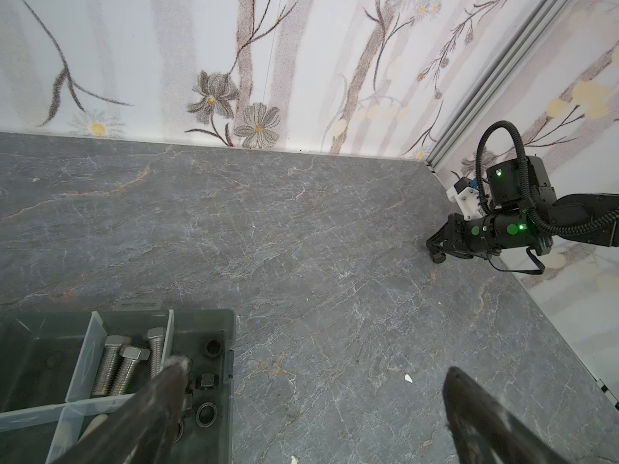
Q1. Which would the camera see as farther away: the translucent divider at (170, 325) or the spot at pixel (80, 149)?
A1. spot at pixel (80, 149)

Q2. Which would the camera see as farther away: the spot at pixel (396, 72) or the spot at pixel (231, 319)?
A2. spot at pixel (396, 72)

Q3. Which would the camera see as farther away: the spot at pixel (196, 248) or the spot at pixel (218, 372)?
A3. spot at pixel (196, 248)

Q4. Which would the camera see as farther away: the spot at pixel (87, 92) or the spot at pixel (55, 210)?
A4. spot at pixel (87, 92)

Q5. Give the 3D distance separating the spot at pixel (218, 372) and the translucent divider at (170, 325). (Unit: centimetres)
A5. 7.9

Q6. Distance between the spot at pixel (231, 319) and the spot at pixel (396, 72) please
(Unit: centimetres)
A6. 60.9

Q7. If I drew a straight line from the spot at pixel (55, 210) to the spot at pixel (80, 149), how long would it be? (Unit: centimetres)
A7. 12.2

